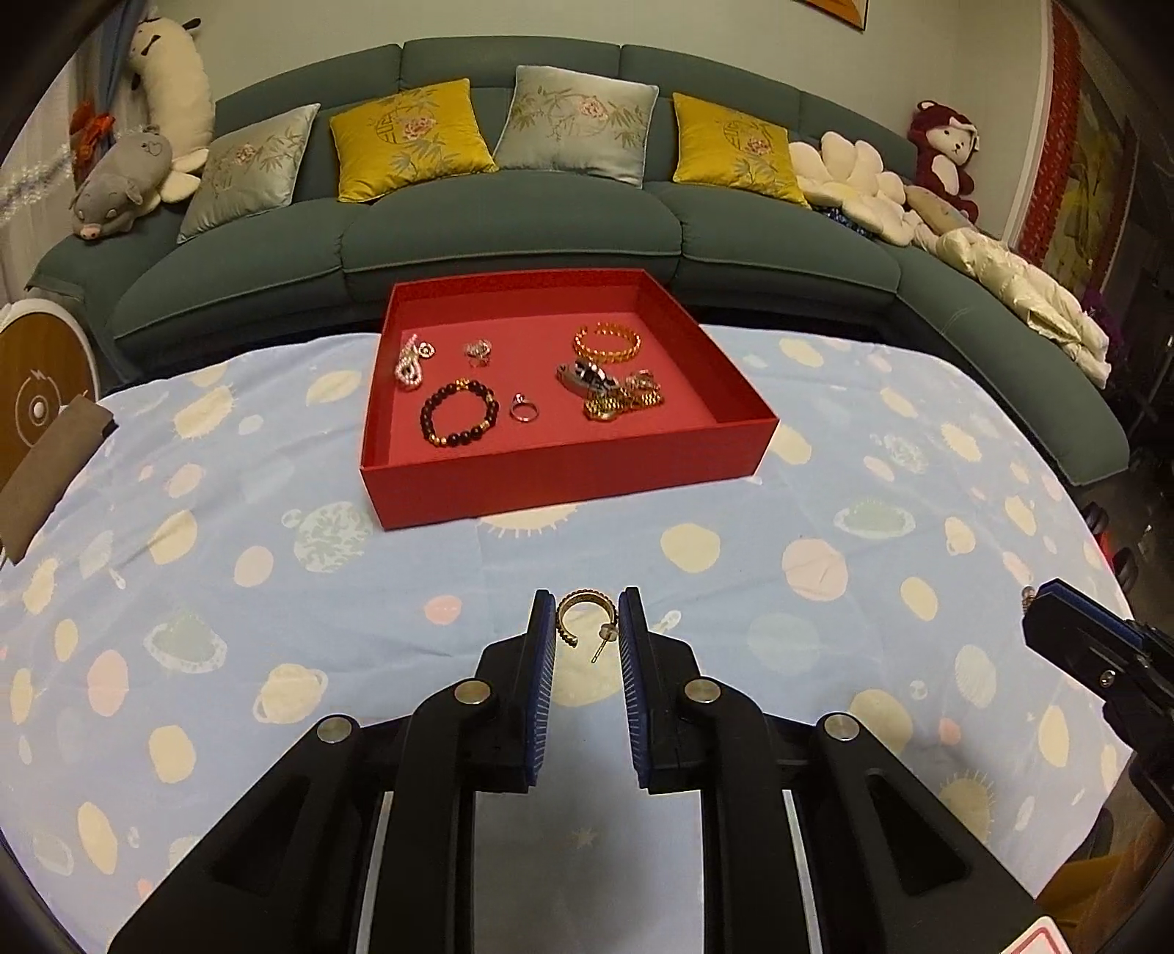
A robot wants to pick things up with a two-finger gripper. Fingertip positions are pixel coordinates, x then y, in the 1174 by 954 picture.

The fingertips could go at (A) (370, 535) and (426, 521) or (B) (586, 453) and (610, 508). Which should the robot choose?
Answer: B

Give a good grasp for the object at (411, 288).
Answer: [[365, 401], [406, 392]]

